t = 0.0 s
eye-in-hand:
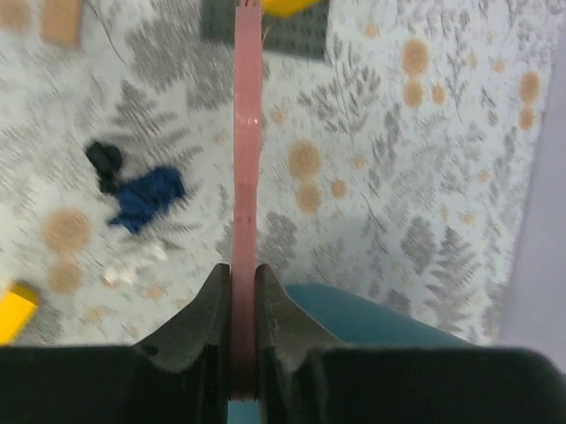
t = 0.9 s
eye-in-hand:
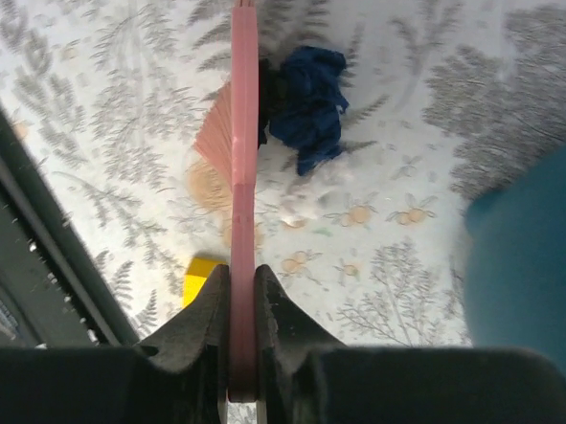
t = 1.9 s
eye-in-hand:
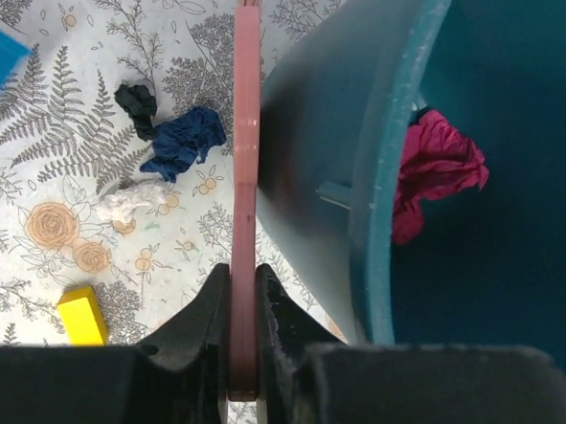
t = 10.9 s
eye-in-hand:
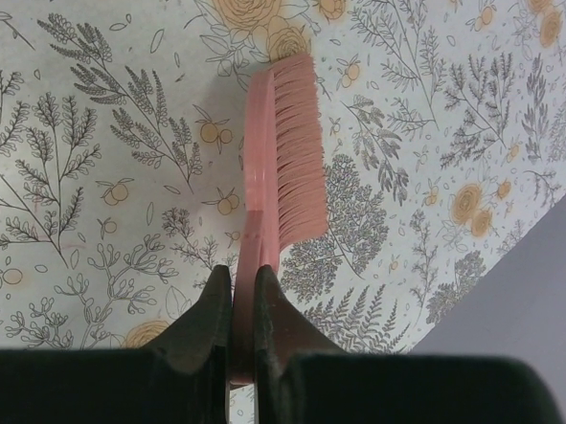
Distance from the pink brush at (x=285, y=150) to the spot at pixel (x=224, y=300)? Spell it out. Fifteen centimetres
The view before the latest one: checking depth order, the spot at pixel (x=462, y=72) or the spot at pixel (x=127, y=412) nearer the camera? The spot at pixel (x=127, y=412)
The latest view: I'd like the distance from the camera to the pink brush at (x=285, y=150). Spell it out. Twenty-four centimetres
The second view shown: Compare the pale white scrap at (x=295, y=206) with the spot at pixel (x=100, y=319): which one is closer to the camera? The pale white scrap at (x=295, y=206)
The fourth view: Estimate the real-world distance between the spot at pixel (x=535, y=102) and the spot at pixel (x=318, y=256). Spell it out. Twenty-six centimetres
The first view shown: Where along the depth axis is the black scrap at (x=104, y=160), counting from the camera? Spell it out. Thirty-three centimetres
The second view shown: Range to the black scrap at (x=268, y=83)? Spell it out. Twenty-four centimetres
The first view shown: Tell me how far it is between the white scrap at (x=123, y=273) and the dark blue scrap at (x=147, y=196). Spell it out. Seven centimetres
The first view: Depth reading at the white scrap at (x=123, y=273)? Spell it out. Thirty-seven centimetres
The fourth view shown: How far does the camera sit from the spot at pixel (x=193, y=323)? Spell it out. Nine centimetres
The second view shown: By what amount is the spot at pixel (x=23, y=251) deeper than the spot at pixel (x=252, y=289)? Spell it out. Eighteen centimetres
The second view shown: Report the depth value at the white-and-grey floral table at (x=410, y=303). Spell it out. Thirty-one centimetres
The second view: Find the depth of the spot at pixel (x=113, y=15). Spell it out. Twenty-four centimetres
